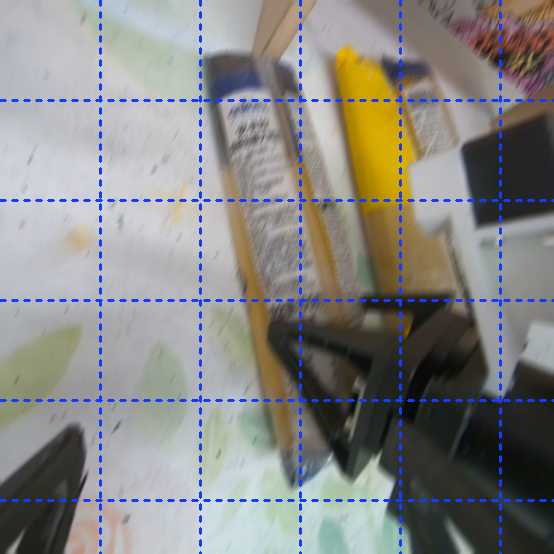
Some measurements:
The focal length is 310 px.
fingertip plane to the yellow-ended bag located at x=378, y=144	22.9 centimetres.
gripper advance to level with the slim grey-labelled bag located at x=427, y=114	29.4 centimetres.
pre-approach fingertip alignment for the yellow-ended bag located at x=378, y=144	12.7 centimetres right; 5.5 centimetres up.
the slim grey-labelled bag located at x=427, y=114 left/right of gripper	Right.
